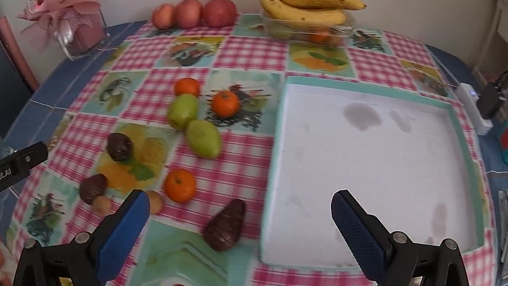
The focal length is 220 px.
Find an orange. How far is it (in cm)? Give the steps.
Location: (180, 180)
Opposite edges: (179, 168), (179, 203)
Span in pixels = 203 − 168 = 35 px
Actual span ≈ 3.6 cm
Distance = focal length × actual span / span in pixels = 220 × 3.6 / 35 = 22.6 cm
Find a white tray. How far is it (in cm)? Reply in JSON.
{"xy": [393, 147], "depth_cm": 22.8}
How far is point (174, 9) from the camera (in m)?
0.476
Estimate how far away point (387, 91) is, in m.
0.255
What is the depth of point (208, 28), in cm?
47.3
